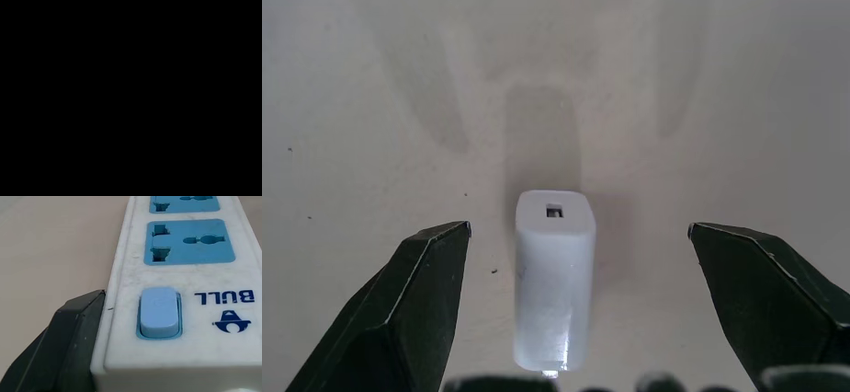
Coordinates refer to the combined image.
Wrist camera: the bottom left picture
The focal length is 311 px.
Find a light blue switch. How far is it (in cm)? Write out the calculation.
Location: (159, 312)
Edge pixels: (138, 312), (180, 312)
Span in pixels = 180 - 138 = 42 px
True span ≈ 1.2 cm
Distance from the camera = focal length · true span / span in pixels = 311 · 1.2 / 42 = 8.9 cm
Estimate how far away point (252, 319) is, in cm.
8.7
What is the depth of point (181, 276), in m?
0.104
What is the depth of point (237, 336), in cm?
8.3
